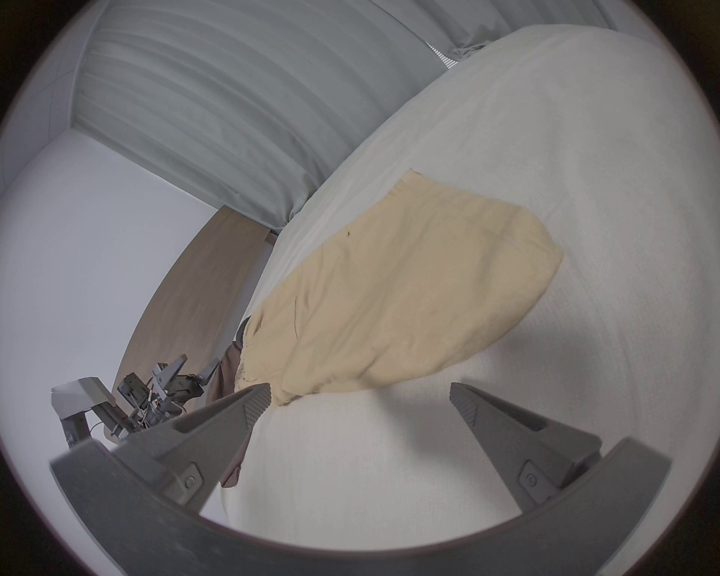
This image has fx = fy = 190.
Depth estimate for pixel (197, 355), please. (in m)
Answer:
0.716 m
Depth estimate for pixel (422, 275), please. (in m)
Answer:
0.148 m
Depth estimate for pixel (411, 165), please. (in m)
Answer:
0.289 m
